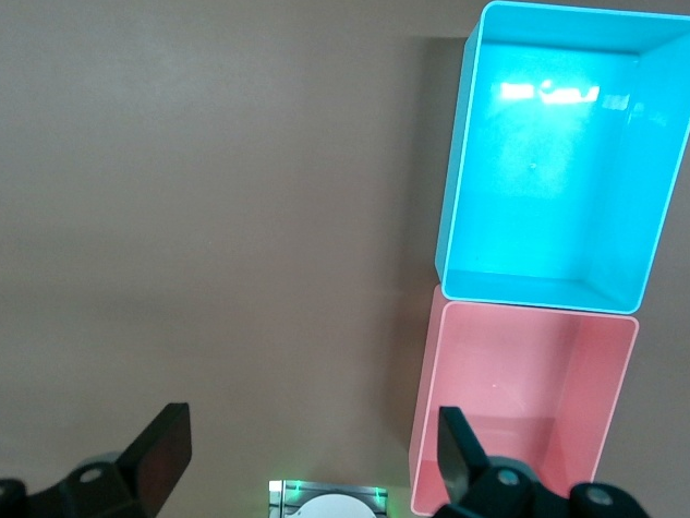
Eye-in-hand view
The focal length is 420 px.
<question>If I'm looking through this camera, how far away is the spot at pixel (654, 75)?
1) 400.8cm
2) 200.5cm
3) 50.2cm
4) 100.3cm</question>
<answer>3)</answer>
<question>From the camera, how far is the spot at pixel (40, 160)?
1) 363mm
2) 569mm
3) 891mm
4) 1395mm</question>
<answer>2)</answer>
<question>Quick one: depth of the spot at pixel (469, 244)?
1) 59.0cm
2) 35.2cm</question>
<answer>1)</answer>
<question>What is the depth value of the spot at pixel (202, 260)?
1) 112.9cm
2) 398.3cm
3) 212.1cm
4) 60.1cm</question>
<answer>4)</answer>
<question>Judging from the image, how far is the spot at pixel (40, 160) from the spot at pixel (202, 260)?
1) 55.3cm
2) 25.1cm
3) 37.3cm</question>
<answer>2)</answer>
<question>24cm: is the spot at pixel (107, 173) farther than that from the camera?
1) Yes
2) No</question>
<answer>1)</answer>
